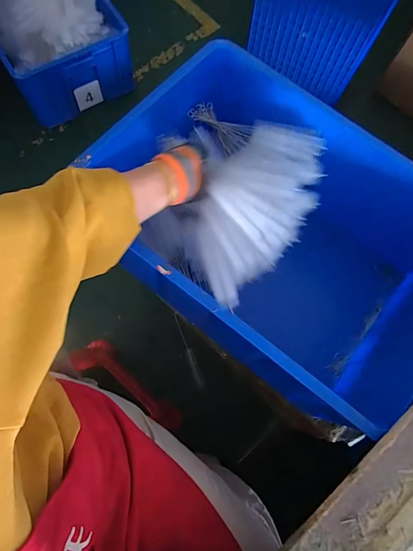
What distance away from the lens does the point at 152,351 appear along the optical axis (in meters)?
1.05

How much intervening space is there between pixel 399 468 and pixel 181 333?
0.73 meters

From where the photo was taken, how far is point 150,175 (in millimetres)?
421

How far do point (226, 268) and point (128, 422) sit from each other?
10.02 inches

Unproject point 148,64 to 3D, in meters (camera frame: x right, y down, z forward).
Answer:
(-0.241, -0.856, 1.357)

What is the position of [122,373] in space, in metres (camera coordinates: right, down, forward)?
(-0.242, 0.280, 0.932)

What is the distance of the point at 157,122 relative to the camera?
599 mm

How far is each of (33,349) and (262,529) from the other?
50.9cm

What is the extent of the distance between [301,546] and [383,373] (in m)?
0.29

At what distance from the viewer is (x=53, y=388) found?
34.2cm

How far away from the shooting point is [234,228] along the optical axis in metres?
0.45

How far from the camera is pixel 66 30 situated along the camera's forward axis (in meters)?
1.10

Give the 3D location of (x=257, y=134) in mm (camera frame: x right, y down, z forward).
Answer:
(94, -265, 633)

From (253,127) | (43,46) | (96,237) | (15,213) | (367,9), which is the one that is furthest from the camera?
(43,46)

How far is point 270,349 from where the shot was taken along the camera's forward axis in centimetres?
45.8

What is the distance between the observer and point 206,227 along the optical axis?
47.7 cm

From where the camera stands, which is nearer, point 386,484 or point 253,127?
point 386,484

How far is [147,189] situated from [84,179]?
9.3 centimetres

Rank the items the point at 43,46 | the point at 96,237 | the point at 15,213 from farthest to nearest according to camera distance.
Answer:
the point at 43,46, the point at 96,237, the point at 15,213

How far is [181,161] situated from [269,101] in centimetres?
30.0

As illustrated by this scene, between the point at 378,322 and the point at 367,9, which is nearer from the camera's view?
the point at 378,322

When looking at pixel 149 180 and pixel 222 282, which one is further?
pixel 222 282

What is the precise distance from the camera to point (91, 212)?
0.33 m
